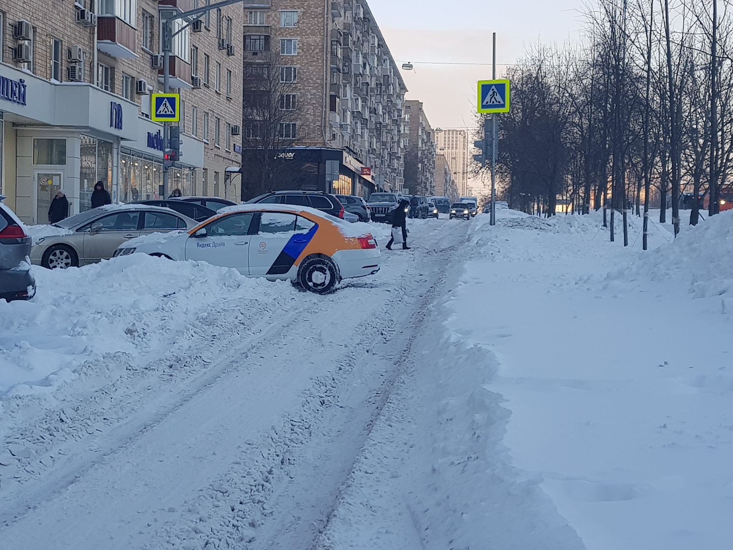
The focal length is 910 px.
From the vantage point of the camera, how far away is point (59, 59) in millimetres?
29742

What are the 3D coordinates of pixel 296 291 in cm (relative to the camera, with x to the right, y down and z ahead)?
(-110, 26, 1428)

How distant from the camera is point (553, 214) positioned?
47.6 m

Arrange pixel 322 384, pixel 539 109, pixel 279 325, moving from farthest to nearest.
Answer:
pixel 539 109, pixel 279 325, pixel 322 384

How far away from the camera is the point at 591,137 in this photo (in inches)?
1211

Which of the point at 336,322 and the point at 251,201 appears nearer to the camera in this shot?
the point at 336,322

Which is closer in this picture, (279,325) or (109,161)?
(279,325)

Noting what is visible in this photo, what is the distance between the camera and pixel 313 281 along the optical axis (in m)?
14.5

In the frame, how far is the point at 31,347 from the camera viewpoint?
8.02 metres

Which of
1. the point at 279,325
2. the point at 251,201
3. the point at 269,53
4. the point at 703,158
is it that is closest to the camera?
the point at 279,325

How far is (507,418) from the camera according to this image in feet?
18.2

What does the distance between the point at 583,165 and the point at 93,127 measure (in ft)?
83.4

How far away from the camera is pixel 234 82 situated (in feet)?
169

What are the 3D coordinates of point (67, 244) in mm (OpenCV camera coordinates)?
(-5687, -585, 17126)

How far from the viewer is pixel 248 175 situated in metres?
52.1

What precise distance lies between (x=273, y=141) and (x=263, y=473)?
44.5 metres

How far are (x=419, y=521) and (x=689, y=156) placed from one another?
95.5ft

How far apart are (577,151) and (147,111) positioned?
64.8ft

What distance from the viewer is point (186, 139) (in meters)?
40.5

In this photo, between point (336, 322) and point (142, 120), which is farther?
point (142, 120)

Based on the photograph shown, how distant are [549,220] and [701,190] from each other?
8.83 m

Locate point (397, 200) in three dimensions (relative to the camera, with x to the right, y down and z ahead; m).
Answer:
(1.62, -3.87, 47.45)

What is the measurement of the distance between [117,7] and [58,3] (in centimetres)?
400
